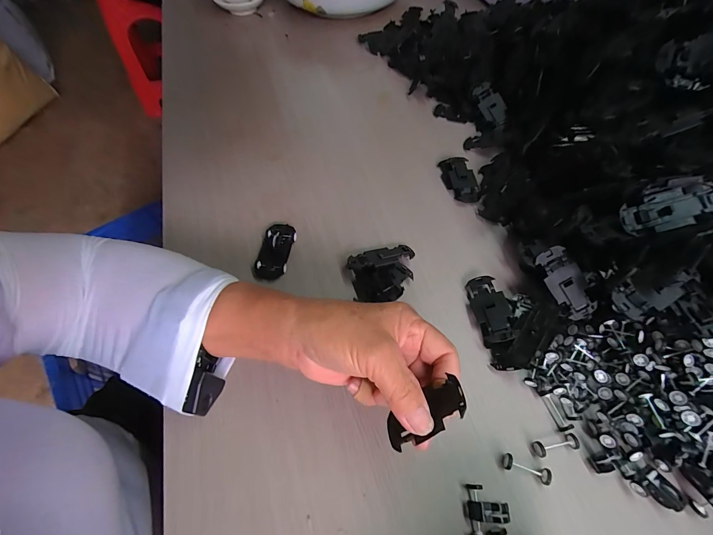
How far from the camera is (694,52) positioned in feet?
0.831

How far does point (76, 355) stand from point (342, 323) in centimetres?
22.5

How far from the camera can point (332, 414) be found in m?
0.259

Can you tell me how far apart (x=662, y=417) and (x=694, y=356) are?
0.051 meters

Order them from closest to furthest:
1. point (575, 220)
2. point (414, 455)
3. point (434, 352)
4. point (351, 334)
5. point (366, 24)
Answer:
1. point (351, 334)
2. point (434, 352)
3. point (414, 455)
4. point (575, 220)
5. point (366, 24)

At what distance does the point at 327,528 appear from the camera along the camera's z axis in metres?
0.225

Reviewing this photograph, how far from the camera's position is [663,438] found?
226mm

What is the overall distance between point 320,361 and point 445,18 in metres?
0.535

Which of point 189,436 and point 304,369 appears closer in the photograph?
point 304,369

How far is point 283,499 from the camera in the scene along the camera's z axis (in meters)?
0.235

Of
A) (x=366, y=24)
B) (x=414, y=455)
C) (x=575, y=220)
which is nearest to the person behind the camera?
(x=414, y=455)

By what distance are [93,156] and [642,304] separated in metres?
1.989

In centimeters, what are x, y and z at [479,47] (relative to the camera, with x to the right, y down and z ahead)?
(16.6, -29.6, 44.0)

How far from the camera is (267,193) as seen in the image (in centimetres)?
38.4

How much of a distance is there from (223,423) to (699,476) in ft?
1.136

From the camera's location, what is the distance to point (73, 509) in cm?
18.0

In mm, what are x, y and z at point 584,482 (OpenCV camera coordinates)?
(163, 154, 235)

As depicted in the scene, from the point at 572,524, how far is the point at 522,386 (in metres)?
0.090

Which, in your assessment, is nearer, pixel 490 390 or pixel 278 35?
pixel 490 390

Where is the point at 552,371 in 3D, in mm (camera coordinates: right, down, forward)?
(160, 85, 267)

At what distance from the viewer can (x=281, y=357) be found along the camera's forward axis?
0.229m

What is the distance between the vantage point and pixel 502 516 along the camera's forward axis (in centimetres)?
21.6

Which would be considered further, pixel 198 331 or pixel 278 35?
pixel 278 35
